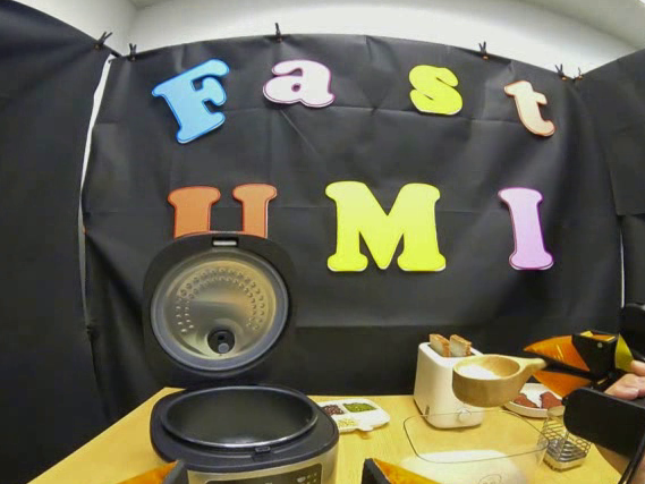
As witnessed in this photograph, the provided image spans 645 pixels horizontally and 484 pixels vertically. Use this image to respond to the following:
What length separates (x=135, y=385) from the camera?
0.863 m

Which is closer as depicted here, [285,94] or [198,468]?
[198,468]

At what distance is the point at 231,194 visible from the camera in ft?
3.167

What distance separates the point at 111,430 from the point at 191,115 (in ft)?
3.220

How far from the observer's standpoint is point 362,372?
0.895 meters

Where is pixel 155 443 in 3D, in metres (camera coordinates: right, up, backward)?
(-0.169, -0.227, -0.283)

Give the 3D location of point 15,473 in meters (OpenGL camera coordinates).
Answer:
(-0.773, -0.607, -0.463)

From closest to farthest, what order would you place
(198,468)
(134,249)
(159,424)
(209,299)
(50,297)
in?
1. (198,468)
2. (159,424)
3. (209,299)
4. (50,297)
5. (134,249)

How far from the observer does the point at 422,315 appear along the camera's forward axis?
0.931m

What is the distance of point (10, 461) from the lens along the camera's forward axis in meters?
0.468

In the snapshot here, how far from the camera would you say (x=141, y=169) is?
3.156ft

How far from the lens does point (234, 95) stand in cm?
101.8

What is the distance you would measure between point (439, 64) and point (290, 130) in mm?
600

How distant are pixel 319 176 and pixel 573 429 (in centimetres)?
88.9

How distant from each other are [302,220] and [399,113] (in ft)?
1.581

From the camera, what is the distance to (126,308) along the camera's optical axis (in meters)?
0.899

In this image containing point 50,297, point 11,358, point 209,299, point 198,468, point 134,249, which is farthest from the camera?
point 134,249

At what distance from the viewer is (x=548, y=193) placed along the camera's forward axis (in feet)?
3.168

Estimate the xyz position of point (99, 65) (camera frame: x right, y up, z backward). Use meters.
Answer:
(-0.721, 0.752, -0.932)

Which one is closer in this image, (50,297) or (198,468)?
(198,468)

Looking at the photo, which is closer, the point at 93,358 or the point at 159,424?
the point at 159,424

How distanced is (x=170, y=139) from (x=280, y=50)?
1.641ft

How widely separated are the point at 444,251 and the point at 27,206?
3.696 ft
